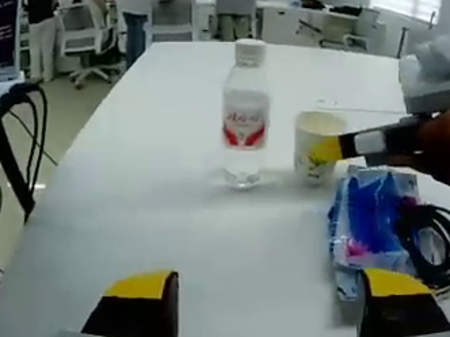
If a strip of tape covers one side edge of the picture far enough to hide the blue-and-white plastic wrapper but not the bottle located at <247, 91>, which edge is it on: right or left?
right
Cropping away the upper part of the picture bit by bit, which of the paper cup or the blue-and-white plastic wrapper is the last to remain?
the blue-and-white plastic wrapper
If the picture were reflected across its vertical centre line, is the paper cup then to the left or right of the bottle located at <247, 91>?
left
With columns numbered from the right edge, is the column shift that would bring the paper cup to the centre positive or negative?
positive
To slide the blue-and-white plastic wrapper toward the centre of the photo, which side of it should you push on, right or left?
right
